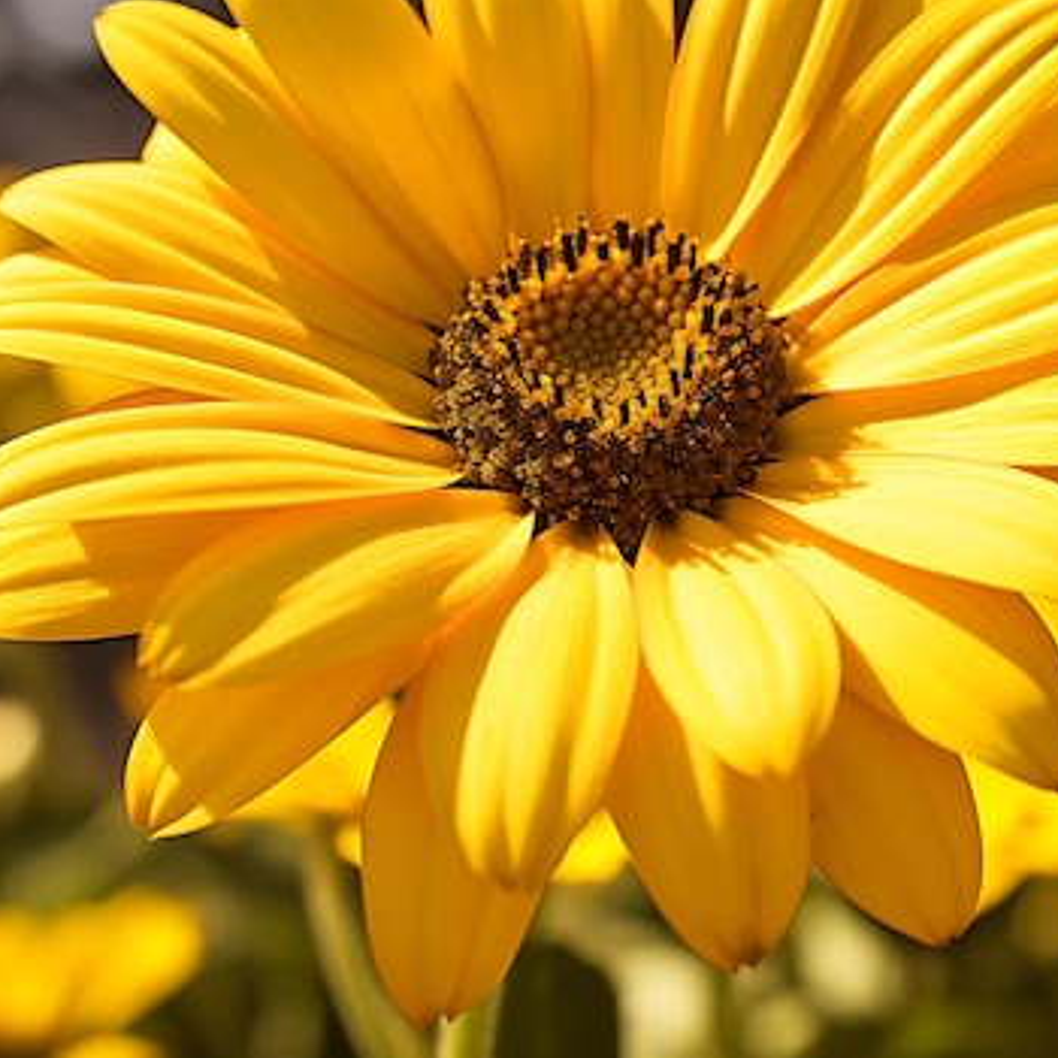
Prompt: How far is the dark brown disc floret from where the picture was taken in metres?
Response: 0.201 m.

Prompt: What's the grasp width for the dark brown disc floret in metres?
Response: 0.020 m.

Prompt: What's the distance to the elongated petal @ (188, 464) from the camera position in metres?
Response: 0.166 m.

